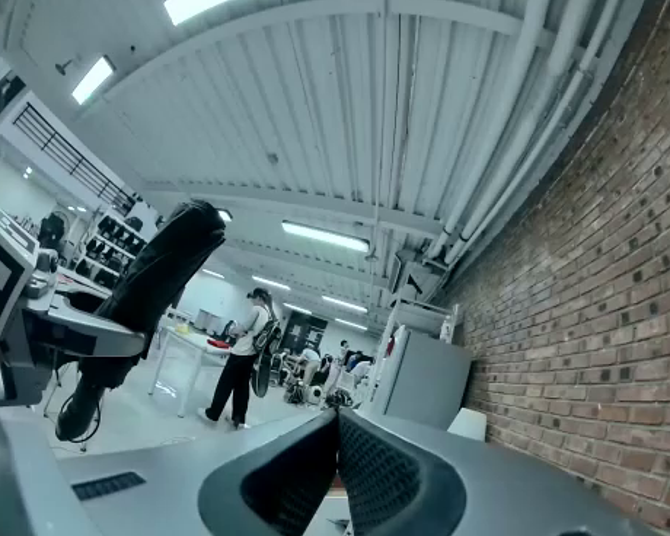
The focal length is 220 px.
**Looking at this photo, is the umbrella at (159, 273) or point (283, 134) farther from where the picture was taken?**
point (283, 134)

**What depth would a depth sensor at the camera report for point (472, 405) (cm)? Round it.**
110 centimetres

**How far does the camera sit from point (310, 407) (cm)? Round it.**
364 centimetres

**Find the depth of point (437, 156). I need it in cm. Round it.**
167 centimetres

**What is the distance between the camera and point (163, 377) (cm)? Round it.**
227 centimetres

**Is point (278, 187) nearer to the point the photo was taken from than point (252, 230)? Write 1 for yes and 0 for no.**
1

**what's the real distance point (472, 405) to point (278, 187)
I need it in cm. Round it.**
300 centimetres

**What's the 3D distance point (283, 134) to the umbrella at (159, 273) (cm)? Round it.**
230 centimetres

